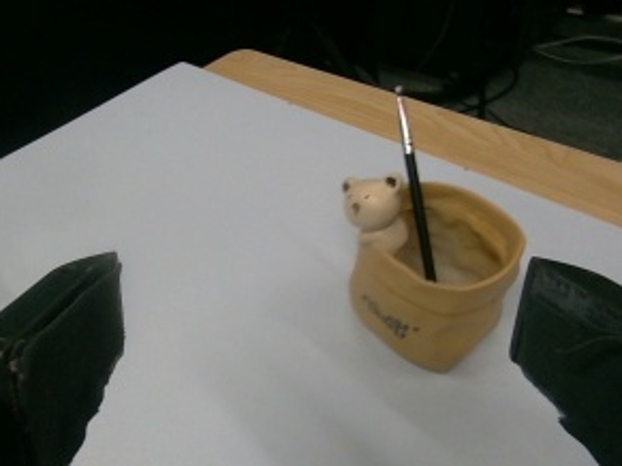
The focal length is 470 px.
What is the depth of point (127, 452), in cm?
25.7
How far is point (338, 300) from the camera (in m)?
0.304
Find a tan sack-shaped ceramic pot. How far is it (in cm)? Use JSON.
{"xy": [432, 317], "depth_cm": 22.3}
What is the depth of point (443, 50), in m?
1.635
